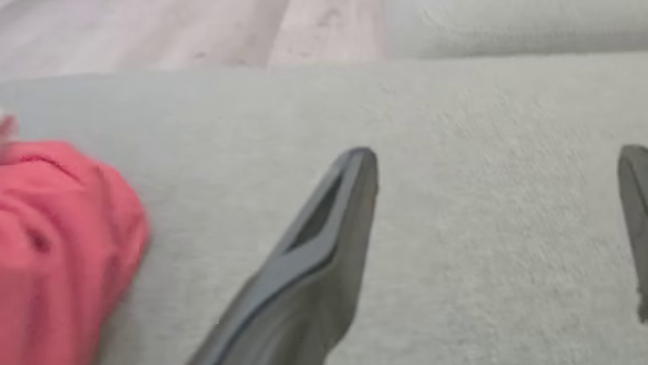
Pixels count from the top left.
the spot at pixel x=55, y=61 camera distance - 147 centimetres.
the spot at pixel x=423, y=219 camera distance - 26 centimetres.
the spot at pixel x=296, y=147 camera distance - 33 centimetres.
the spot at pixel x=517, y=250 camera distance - 24 centimetres.
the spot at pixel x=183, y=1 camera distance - 177 centimetres.
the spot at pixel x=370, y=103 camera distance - 36 centimetres.
